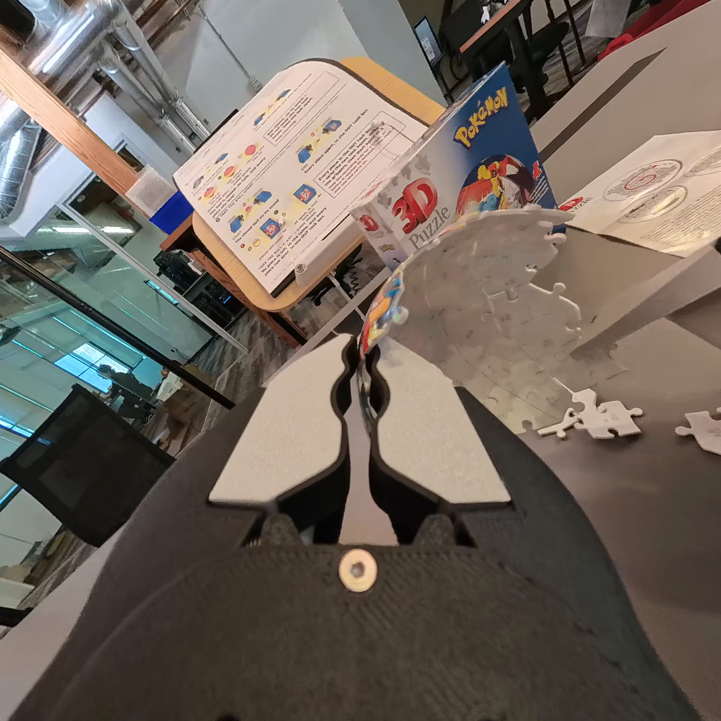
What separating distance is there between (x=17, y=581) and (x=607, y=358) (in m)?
5.734

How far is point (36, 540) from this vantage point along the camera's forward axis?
366.6 centimetres

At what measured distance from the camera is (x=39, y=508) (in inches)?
145.44

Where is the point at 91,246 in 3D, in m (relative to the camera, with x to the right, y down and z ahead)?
(-3.831, -1.630, 4.313)

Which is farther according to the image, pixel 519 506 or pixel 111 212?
pixel 111 212

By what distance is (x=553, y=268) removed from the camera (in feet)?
1.126

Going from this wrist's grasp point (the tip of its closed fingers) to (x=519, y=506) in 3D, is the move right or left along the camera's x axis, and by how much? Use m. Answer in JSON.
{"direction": "right", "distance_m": 0.032}

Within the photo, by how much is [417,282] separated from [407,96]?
15.67 inches

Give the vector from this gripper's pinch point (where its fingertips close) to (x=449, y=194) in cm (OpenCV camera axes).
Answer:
(8.7, -15.2, 15.2)

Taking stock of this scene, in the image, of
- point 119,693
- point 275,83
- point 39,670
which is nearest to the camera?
point 119,693

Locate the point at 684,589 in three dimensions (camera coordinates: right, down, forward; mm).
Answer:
(154, 109, 144)

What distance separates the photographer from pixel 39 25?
78.02 inches

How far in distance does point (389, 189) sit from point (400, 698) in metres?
0.302

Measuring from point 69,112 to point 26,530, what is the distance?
4530mm

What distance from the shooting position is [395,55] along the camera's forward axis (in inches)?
160.68

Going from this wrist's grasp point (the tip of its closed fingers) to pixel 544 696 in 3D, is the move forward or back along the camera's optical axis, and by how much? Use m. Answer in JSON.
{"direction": "back", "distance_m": 0.105}

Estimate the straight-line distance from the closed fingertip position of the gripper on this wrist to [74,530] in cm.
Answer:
145.0

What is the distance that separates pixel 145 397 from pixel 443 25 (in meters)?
5.722

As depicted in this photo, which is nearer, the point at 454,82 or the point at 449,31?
the point at 449,31

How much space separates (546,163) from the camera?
1.708 feet

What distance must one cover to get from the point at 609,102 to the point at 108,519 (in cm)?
169.2

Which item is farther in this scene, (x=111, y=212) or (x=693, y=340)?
(x=111, y=212)

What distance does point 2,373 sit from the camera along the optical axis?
13.757ft

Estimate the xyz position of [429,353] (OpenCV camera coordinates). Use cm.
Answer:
(3.8, -0.4, 16.5)

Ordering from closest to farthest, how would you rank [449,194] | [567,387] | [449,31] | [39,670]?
[567,387] < [449,194] < [39,670] < [449,31]

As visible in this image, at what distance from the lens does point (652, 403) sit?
0.200m

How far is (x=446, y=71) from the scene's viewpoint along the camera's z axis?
11.172ft
